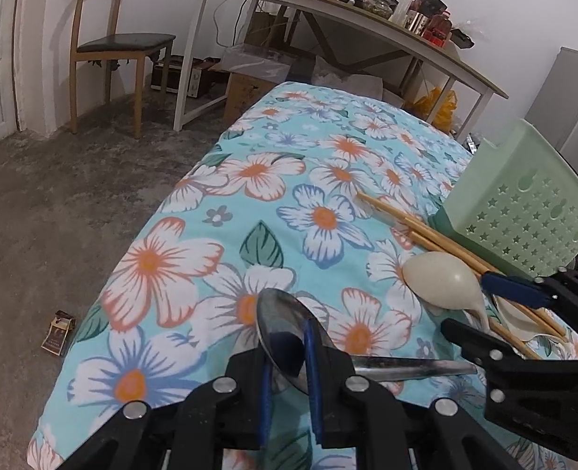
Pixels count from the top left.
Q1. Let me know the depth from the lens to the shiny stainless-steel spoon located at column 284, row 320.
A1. That's 4.3in.

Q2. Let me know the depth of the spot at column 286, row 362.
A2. That's 3.9in.

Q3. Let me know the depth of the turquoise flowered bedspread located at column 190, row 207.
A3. That's 7.0in.

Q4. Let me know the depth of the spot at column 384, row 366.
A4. That's 5.0in.

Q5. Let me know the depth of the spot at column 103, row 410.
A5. That's 3.3in.

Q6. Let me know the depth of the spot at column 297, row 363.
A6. That's 4.1in.

